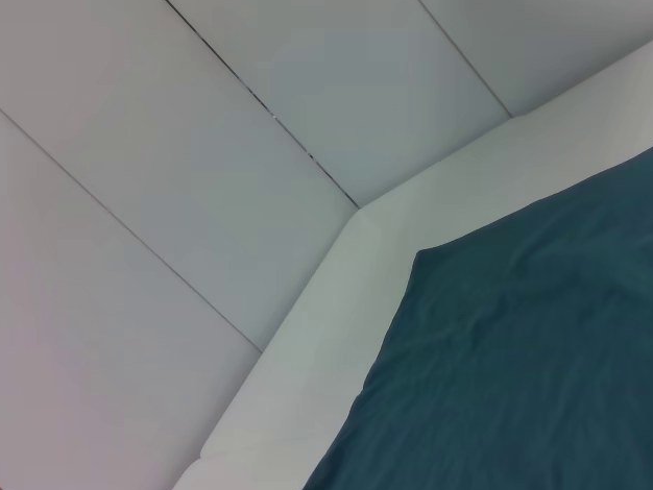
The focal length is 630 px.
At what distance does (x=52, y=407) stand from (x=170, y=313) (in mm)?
213

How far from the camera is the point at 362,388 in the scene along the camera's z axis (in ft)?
2.269

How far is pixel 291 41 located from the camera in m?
1.046

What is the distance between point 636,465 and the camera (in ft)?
1.178

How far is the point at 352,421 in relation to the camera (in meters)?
0.640

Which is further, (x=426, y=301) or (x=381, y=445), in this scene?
(x=426, y=301)

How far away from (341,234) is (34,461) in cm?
64.6

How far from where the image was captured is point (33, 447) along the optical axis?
823mm

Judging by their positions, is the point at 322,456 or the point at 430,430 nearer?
the point at 430,430

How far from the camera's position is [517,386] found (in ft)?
1.612

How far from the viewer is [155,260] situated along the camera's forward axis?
99.4 centimetres

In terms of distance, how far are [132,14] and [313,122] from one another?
0.350 meters

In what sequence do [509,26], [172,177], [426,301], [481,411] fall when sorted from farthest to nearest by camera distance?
[172,177]
[509,26]
[426,301]
[481,411]

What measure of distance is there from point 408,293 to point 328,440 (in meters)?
0.209

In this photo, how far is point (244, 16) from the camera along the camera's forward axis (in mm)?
1049

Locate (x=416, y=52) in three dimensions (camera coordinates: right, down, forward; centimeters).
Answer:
(13.6, -29.1, 96.1)

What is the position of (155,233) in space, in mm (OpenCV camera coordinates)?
(-270, -19, 1005)

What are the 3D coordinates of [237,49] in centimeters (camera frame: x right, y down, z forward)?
(-15.5, -34.1, 111.0)

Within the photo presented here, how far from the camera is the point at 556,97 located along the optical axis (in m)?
0.908

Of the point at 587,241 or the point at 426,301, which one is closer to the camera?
the point at 587,241

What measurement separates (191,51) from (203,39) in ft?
0.113

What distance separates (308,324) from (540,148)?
42.8 centimetres

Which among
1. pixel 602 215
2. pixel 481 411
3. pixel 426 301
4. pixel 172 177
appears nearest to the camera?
pixel 481 411
